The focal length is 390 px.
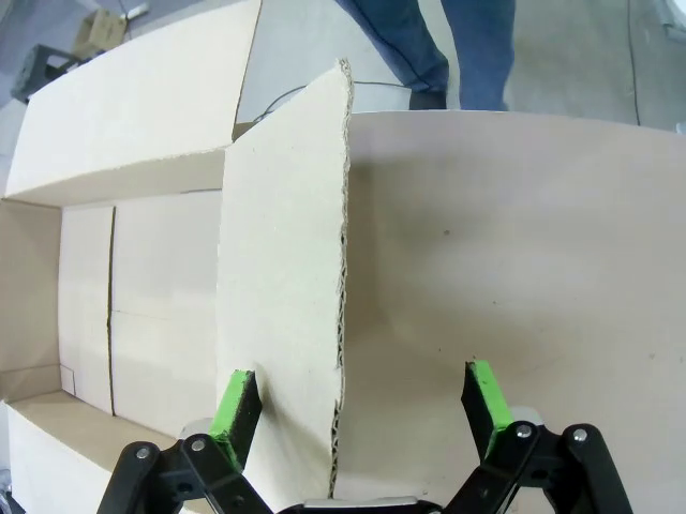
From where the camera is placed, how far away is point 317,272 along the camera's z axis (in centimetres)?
12.3

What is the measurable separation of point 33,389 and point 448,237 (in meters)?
0.510

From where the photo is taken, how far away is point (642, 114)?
0.901 meters

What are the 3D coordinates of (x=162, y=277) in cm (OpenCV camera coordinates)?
(-17.5, 1.2, 34.6)

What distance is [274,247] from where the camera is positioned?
148 millimetres

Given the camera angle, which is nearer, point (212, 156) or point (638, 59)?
point (212, 156)

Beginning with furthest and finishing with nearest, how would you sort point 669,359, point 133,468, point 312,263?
point 669,359, point 312,263, point 133,468

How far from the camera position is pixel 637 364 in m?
0.229

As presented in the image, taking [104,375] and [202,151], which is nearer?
[202,151]

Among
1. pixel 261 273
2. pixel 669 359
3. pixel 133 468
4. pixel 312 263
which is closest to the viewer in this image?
pixel 133 468

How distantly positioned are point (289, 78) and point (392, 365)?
122.9cm

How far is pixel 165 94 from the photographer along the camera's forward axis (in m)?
0.243

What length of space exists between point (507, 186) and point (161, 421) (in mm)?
384

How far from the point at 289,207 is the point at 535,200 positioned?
20.1 centimetres

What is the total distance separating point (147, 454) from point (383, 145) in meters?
0.266

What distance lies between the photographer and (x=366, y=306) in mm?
292

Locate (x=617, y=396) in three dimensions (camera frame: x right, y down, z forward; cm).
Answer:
(20.8, 10.0, 23.2)

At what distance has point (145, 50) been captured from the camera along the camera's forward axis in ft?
0.851

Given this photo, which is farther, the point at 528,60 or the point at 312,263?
the point at 528,60

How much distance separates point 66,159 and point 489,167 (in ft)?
1.162

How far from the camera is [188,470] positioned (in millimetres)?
88

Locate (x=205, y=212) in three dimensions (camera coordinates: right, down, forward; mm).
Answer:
(-125, -48, 333)

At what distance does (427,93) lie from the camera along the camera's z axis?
42.87 inches
